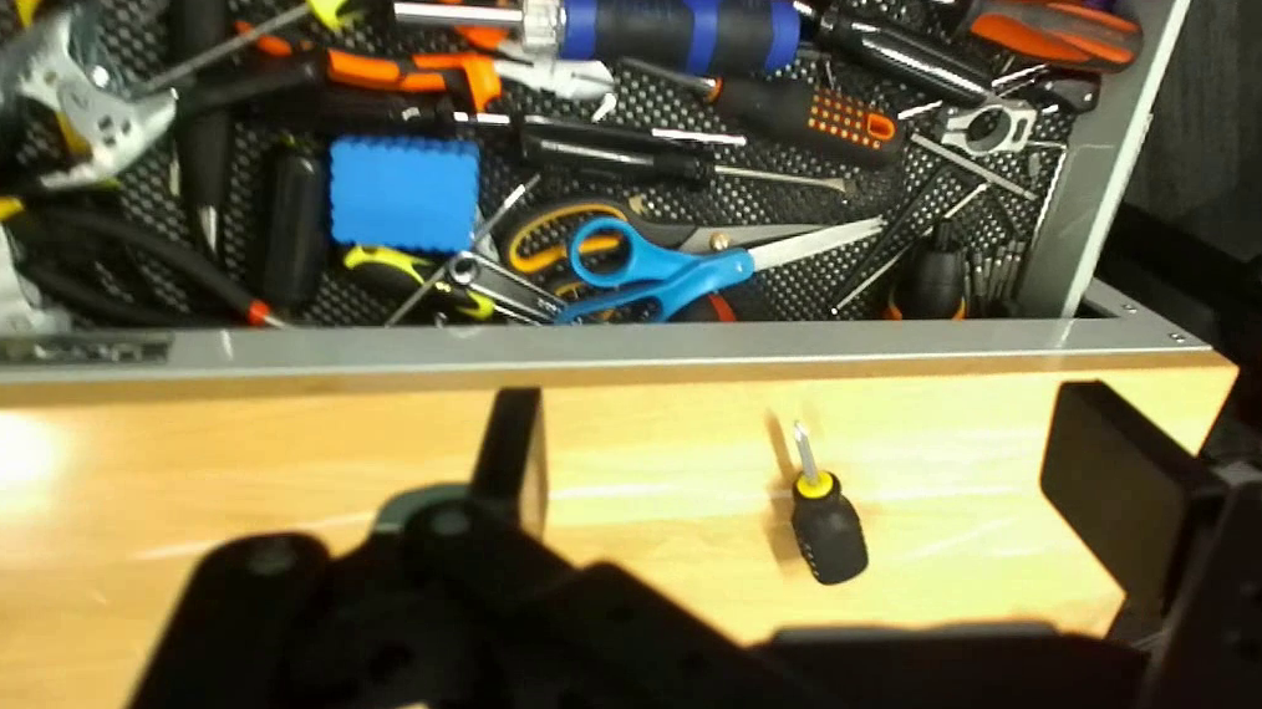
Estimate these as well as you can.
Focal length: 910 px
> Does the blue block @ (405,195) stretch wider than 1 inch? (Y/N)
Y
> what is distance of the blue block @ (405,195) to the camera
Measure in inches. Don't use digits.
seventeen inches
